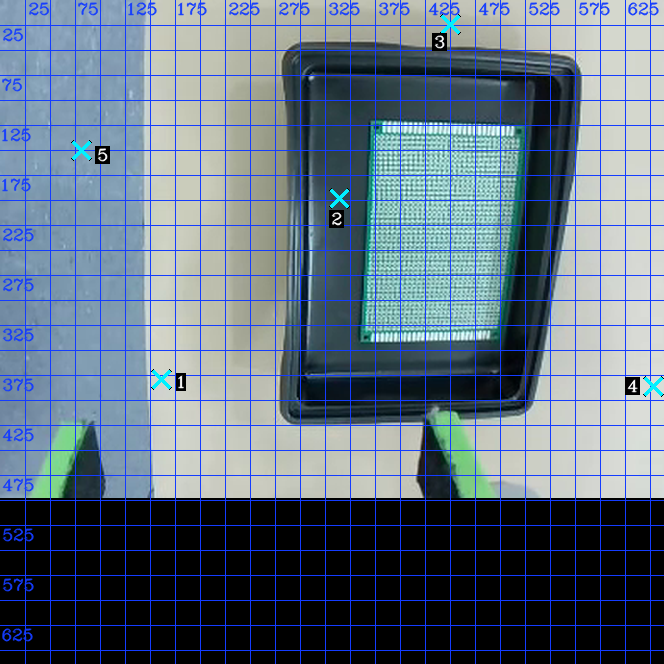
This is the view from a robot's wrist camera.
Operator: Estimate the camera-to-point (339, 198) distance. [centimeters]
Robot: 30.1
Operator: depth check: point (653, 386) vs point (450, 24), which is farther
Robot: point (653, 386)
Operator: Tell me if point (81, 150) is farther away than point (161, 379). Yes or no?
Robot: yes
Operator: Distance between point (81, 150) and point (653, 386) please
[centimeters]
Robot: 109.4
